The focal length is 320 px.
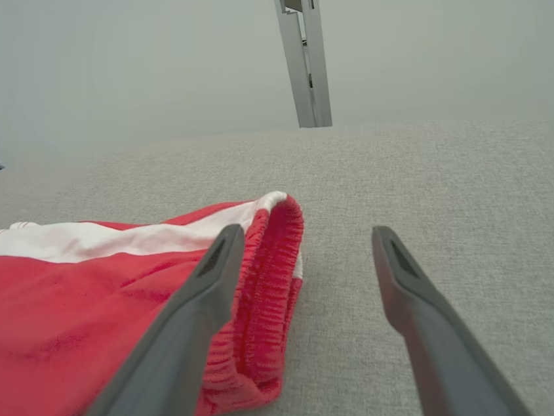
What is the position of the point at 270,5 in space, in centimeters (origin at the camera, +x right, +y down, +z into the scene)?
(-1.1, -37.1, 58.8)

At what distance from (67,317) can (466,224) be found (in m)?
0.257

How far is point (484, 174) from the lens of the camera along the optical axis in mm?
249

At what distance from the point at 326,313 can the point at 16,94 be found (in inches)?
40.33

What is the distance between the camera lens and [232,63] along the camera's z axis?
670 mm

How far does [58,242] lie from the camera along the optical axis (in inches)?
10.46

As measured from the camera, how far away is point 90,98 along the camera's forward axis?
0.800 metres

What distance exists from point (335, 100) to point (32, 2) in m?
0.676

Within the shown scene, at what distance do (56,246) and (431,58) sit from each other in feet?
2.066

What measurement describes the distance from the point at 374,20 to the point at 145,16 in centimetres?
44.9

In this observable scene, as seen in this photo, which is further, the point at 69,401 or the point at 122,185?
the point at 122,185

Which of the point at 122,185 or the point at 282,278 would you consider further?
the point at 122,185

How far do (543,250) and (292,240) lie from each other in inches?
5.98

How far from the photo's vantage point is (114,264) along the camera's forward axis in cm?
21.6

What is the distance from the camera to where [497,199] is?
224 mm

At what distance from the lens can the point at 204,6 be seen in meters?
0.617

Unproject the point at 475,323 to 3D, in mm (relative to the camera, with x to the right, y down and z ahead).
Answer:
(103, 60, 159)

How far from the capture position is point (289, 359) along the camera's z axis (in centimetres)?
16.8

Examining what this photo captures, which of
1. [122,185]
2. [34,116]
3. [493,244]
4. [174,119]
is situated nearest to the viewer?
[493,244]

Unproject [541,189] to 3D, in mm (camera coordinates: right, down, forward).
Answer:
(194, -13, 222)

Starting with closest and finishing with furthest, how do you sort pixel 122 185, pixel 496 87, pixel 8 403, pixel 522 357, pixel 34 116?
pixel 522 357 < pixel 8 403 < pixel 122 185 < pixel 496 87 < pixel 34 116

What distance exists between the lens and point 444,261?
191 mm

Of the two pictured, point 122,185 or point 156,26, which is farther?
point 156,26
